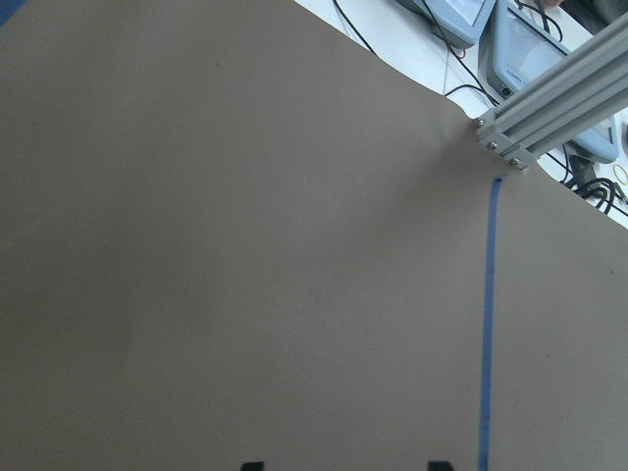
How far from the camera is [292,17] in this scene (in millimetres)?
391

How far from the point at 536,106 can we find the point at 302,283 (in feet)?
0.892

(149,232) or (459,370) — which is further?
(459,370)

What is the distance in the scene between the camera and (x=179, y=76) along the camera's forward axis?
311 mm

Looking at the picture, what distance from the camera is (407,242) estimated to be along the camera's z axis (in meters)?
0.360

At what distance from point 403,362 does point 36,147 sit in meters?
0.261

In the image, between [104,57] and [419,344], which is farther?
[419,344]

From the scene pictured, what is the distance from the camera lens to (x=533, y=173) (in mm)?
488

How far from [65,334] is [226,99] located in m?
0.186

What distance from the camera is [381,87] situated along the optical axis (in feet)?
1.363

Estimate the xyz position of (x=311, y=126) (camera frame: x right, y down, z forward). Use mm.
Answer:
(-2, -87, 355)

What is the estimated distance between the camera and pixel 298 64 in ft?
1.225

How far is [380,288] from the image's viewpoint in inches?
12.97

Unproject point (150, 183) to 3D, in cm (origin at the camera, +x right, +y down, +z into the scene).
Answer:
(-9.8, -3.3, 27.3)

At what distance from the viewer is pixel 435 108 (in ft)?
1.455

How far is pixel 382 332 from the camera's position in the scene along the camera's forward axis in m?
0.316

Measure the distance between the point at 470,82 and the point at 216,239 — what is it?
56.8 centimetres

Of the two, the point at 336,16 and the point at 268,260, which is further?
the point at 336,16

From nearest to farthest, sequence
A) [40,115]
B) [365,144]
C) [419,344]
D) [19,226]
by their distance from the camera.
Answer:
[19,226] → [40,115] → [419,344] → [365,144]

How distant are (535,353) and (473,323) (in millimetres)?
72

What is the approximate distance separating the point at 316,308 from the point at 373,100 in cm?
20.5

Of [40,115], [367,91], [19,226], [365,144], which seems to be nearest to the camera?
[19,226]

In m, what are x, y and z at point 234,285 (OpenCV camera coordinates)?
(-0.049, 0.028, 0.275)
